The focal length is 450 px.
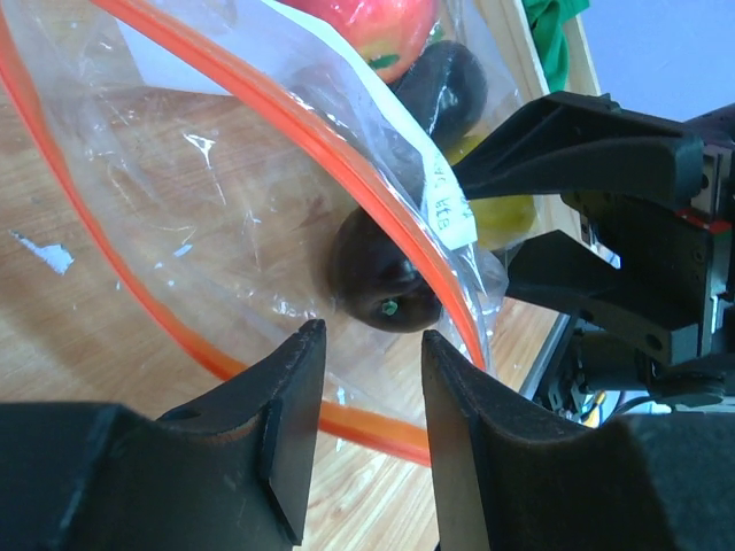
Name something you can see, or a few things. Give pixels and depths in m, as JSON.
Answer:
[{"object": "dark fruit", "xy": [385, 276], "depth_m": 0.194}, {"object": "red apple", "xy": [379, 29], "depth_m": 0.187}]

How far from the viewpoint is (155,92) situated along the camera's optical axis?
0.556ft

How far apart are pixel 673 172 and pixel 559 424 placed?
11.0cm

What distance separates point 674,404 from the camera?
0.389 m

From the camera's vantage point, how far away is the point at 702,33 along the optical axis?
54.0 cm

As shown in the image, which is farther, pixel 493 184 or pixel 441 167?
pixel 493 184

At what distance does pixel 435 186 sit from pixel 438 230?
14mm

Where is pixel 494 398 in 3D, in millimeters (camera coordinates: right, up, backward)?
(23, -23, -87)

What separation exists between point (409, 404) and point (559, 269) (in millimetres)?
112

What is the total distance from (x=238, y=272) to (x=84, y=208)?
0.060 meters

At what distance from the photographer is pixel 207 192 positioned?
0.180 meters

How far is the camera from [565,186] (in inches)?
6.89

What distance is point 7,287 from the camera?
0.128 meters

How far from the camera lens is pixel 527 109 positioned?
214 millimetres

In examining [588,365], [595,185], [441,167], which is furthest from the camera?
[588,365]

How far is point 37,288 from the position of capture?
0.133 metres

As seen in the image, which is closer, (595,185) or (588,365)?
(595,185)

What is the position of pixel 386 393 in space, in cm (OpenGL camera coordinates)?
(0.7, -6.2, -24.5)
